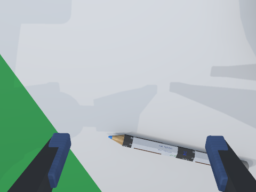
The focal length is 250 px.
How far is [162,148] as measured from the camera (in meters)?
0.213

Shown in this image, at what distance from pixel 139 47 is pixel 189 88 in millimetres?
49

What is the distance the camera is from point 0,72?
200 millimetres

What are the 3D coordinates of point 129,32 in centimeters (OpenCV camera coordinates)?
(0.1, -4.3, 17.5)

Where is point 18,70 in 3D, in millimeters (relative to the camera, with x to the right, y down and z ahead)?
(-83, -19, 197)

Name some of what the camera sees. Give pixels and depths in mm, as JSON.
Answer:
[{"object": "pencil", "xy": [163, 149], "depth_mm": 213}]

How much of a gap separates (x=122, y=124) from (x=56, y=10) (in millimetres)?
102

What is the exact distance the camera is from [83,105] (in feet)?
0.685

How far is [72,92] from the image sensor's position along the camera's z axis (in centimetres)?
20.3

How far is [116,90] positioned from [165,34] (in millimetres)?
57

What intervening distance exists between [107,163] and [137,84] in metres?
0.090

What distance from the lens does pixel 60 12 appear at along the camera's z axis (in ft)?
0.563

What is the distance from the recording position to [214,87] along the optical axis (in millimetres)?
190

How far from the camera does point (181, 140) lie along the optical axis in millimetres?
219

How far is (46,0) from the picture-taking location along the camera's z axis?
0.169m
